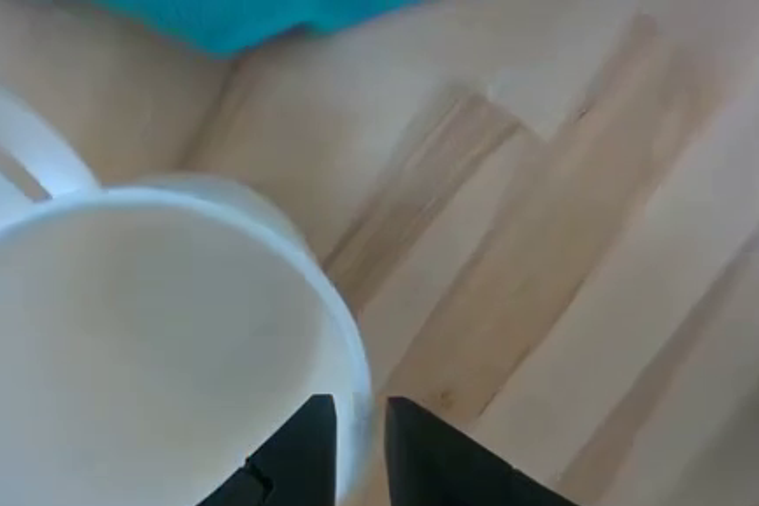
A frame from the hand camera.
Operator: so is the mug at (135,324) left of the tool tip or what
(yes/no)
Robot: Yes.
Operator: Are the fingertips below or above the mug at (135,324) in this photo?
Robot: Below.
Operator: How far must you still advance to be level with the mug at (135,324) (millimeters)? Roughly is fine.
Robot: 73
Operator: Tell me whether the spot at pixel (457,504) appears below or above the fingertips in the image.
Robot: Below.
